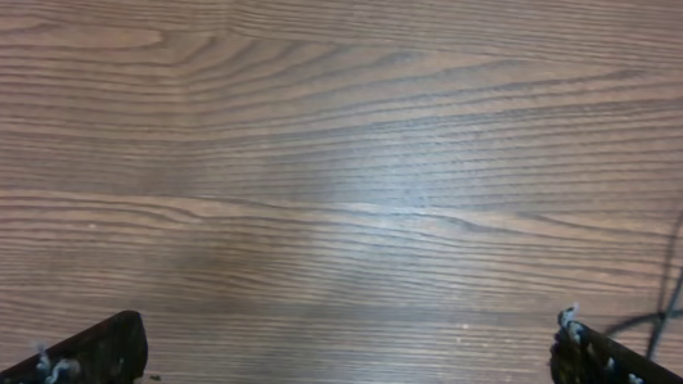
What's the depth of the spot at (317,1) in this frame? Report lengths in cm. roughly 32.0 cm
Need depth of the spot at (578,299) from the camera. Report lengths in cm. roughly 30.4 cm
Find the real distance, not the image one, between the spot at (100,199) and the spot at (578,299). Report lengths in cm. roughly 35.4 cm
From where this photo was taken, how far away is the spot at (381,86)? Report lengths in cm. roughly 31.5 cm
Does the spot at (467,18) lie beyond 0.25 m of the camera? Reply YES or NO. YES
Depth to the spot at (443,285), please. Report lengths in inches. roughly 11.9 in
